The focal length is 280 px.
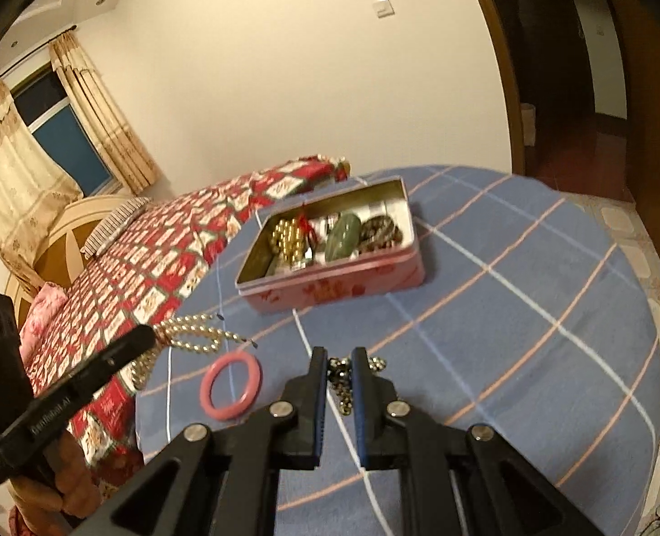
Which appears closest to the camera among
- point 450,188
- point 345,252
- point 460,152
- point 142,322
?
point 345,252

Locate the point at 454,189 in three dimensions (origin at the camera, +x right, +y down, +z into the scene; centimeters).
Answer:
(16.9, -10.9, 34.1)

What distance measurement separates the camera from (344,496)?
0.458 ft

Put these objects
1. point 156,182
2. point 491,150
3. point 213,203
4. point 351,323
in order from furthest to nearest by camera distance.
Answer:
1. point 156,182
2. point 491,150
3. point 213,203
4. point 351,323

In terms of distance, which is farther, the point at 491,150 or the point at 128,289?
the point at 491,150

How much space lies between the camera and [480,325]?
0.20 metres

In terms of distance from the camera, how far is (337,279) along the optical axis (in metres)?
0.27

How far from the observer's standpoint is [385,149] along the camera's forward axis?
57.14 inches

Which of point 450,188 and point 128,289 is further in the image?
point 128,289

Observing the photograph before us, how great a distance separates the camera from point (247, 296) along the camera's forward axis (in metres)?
0.30

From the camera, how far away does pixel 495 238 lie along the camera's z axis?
25.5cm

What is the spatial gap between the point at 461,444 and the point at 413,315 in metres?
0.18

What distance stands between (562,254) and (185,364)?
0.44 m

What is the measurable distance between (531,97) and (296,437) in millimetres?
2970

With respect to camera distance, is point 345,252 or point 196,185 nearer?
point 345,252

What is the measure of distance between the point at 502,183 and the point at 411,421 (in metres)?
0.35

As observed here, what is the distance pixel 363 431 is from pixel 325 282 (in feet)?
0.67

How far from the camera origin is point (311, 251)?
1.176 ft

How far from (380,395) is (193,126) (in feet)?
8.26

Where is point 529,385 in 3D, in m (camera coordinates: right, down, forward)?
(0.139, 0.079, 0.144)

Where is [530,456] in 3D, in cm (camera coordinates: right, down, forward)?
(12.4, 11.4, 10.7)

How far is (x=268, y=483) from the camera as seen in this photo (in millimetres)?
48

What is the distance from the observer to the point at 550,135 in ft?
5.04
